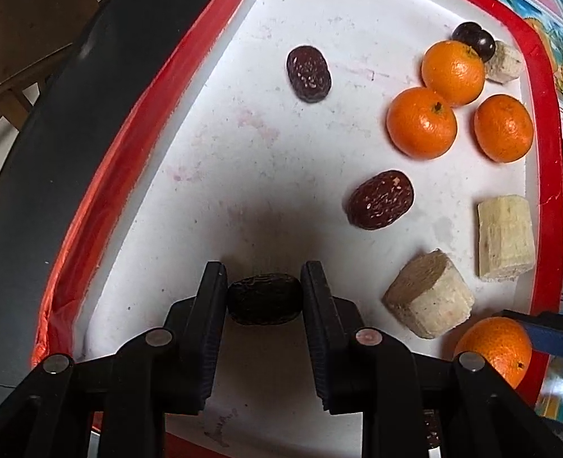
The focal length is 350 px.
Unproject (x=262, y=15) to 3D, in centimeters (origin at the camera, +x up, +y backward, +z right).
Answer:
(11.7, -16.4, -0.9)

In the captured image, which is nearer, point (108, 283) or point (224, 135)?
point (108, 283)

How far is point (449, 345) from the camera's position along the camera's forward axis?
0.143 meters

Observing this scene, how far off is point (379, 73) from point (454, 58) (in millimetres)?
42

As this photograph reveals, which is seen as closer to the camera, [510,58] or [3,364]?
[3,364]

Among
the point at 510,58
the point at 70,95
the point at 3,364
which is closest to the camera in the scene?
the point at 3,364

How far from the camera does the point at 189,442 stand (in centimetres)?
11.3

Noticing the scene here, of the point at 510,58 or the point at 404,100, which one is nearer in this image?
the point at 404,100

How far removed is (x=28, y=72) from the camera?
0.425 m

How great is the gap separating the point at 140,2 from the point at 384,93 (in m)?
0.148

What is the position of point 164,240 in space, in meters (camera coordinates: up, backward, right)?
(-0.005, -0.133, -0.046)

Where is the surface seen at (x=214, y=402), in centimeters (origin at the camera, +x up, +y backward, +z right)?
(-7.0, -12.4, -2.5)

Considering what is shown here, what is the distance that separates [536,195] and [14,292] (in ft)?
0.905

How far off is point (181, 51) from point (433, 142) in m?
0.114

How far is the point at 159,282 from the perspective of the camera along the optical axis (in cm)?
13.0

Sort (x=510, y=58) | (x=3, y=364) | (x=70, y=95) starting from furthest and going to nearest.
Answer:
(x=510, y=58)
(x=70, y=95)
(x=3, y=364)

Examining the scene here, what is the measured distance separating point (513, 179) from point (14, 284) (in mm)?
265

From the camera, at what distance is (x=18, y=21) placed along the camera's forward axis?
422 millimetres

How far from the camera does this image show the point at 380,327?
14.0 centimetres

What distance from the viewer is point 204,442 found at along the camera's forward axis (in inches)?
4.67

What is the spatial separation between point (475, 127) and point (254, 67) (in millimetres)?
122

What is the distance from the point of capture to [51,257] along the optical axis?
0.125 m

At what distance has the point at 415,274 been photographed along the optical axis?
5.21 inches
